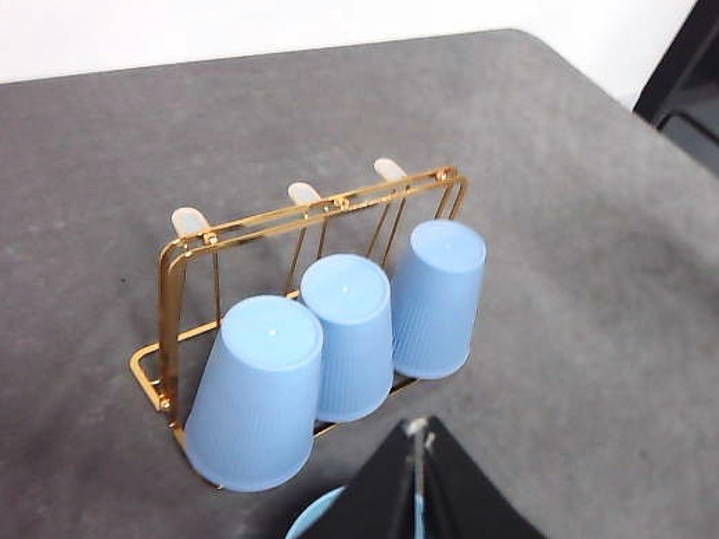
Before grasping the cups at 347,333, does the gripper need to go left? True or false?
true

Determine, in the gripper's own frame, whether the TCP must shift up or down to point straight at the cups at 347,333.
down

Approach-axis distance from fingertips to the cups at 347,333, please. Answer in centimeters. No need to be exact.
25 centimeters

